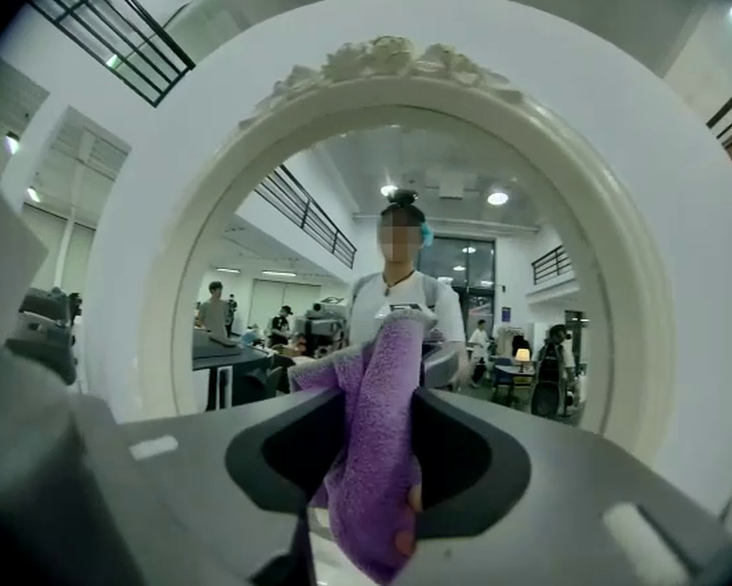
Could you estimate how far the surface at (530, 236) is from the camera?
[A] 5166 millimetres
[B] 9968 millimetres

[A]

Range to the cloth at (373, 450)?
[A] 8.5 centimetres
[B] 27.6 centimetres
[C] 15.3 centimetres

[A]

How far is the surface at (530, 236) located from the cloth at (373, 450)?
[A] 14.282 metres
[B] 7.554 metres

[B]

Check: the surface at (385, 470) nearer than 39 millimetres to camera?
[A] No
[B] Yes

[A]

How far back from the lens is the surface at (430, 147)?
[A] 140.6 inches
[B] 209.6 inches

[A]

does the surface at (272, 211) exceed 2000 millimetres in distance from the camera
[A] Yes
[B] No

[A]

